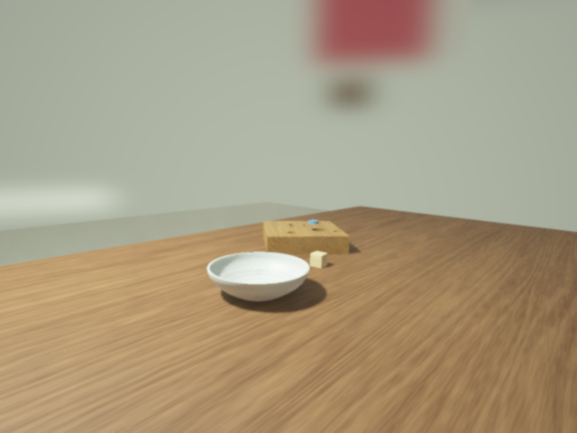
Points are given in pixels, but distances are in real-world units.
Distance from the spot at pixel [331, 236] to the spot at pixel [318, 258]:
113 mm
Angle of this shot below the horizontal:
9 deg
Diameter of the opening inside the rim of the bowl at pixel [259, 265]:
161 mm
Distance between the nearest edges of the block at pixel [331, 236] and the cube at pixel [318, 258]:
66 mm
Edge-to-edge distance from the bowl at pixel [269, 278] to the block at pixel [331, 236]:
139 mm
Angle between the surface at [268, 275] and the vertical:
58 deg
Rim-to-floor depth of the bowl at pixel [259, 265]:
41 mm
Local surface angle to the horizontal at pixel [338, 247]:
90 deg
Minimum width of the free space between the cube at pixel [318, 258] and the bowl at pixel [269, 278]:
94 mm
